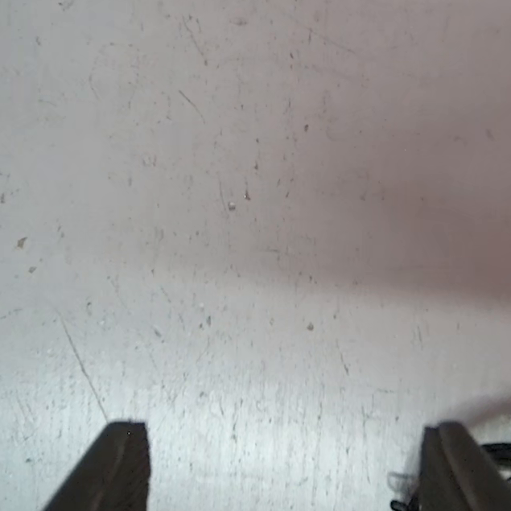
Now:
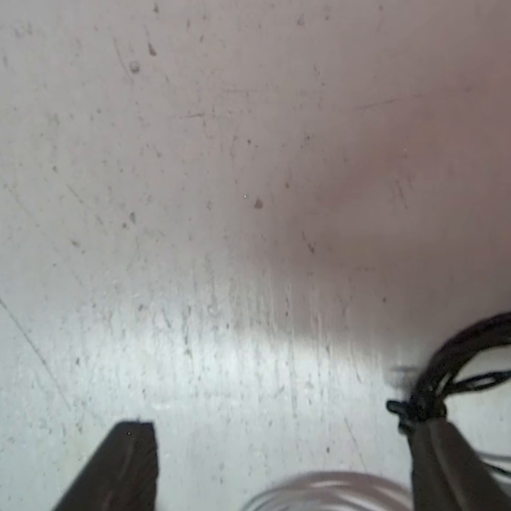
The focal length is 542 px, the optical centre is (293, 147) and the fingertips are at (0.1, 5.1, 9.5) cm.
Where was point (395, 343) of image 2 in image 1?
[401, 454]
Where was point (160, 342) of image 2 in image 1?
[212, 425]
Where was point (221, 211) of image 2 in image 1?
[280, 327]
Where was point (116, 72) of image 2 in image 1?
[216, 206]
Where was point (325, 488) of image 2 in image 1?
out of view
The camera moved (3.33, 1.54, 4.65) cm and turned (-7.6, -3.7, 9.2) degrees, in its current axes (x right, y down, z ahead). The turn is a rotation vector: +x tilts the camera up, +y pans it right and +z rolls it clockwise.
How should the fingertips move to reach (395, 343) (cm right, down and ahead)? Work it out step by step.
Match in image 1: (401, 454)
Lens distortion: small
With the camera's turn undone = (401, 454) rotated by (7.6, 3.7, -9.2) degrees = (470, 347)
Shift in x = 470 - 395 = 75 px
Pixels from centre = 470 - 293 = 177 px
Depth = (focal length * move right - pixels from centre * move ahead) / shift = (542 * 3.33 - 177 * 4.65) / 75 = (1804.86 - 823.05) / 75 = 981.81 / 75 = 13.1 cm
Right of the camera: about 2.5 cm
Down from the camera: about 4.4 cm
From the fingertips = (right, down, depth) - fingertips = (2.5, 4.4, 13.1) - (0.1, 5.1, 9.5) = (2.4, -0.7, 3.6) cm
Is that point where the fingertips would close? no
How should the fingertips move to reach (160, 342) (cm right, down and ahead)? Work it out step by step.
Match in image 1: (212, 425)
Lens distortion: small
With the camera's turn undone = (212, 425) rotated by (7.6, 3.7, -9.2) degrees = (288, 345)
Shift in x = 288 - 160 = 128 px
Pixels from centre = 288 - 293 = -5 px
Depth = (focal length * move right - pixels from centre * move ahead) / shift = (542 * 3.33 - (-5) * 4.65) / 128 = (1804.86 - (-23.25)) / 128 = 1828.11 / 128 = 14.3 cm
Right of the camera: about -3.5 cm
Down from the camera: about 4.8 cm
From the fingertips = (right, down, depth) - fingertips = (-3.5, 4.8, 14.3) - (0.1, 5.1, 9.5) = (-3.6, -0.3, 4.8) cm
Is that point where the fingertips would close? no
